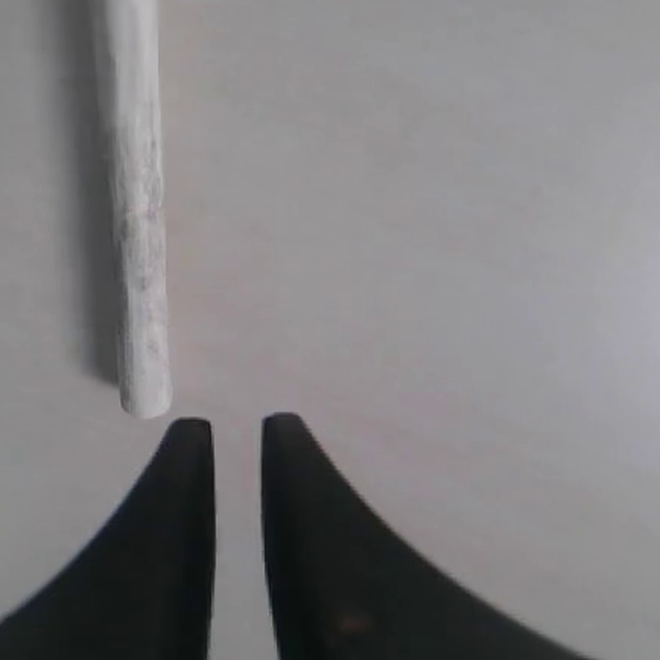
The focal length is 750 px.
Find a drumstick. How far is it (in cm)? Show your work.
Pixel: (139, 174)
Opposite edges: (109, 174), (161, 172)
Size in the image = √((161 - 109)² + (174 - 172)²) = 52 px
Real size ≈ 1.2 cm
Distance from the camera = focal length · real size / size in the image = 750 · 1.2 / 52 = 17.3 cm
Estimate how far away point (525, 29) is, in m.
0.166
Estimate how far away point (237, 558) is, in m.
0.235
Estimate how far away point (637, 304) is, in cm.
19.2
